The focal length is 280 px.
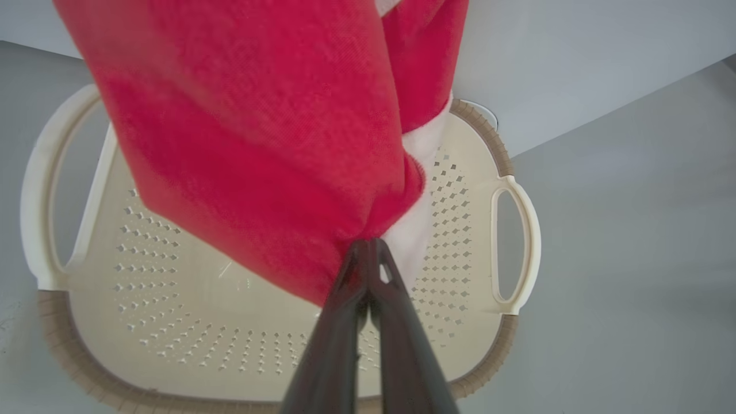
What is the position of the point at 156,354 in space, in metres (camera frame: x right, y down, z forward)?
(-0.149, 0.108, 0.190)

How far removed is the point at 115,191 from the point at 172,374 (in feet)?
0.43

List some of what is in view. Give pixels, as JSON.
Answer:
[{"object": "cream basket", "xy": [172, 299]}, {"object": "red jersey", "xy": [258, 144]}]

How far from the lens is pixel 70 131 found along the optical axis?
0.14 metres

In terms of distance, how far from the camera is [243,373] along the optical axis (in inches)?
7.85

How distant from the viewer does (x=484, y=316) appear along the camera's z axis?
203 millimetres

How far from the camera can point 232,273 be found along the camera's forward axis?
0.26 meters

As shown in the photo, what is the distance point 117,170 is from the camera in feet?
0.62

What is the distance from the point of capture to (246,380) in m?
0.19

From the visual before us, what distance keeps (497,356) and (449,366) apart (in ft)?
0.12

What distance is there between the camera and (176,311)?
227 millimetres

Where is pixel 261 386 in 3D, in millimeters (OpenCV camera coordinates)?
(-72, 127, 187)

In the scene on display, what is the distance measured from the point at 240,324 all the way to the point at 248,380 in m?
0.07

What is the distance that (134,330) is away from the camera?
7.60 inches

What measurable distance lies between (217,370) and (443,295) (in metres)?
0.18
